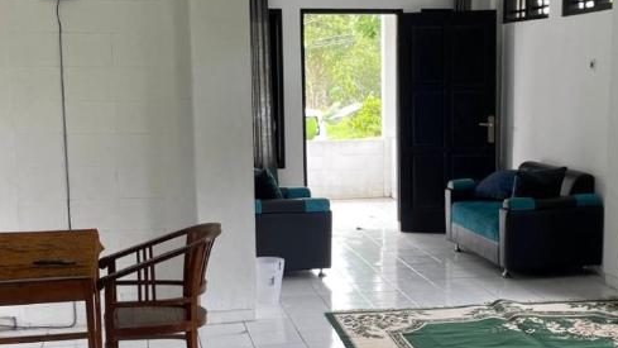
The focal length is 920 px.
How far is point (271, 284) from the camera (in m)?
5.816
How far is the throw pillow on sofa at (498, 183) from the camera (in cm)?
745.7
